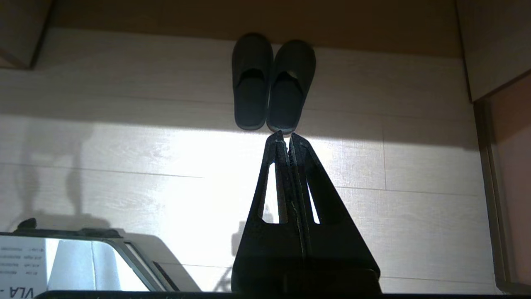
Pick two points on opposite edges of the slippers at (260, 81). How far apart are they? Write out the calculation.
True span ≈ 19.7 cm
Edges: (233, 79), (309, 87)
Span in the image = √((309 − 233)² + (87 − 79)²) = 76 px
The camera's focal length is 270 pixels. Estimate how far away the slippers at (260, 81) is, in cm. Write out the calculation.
Depth = focal length × true span / span in the image = 270 × 19.7 / 76 = 70.0 cm
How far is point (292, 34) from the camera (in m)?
0.755
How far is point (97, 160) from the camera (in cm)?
64.7
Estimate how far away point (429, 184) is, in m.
0.654
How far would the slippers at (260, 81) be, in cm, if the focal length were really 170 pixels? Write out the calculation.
Depth = focal length × true span / span in the image = 170 × 19.7 / 76 = 44.1 cm
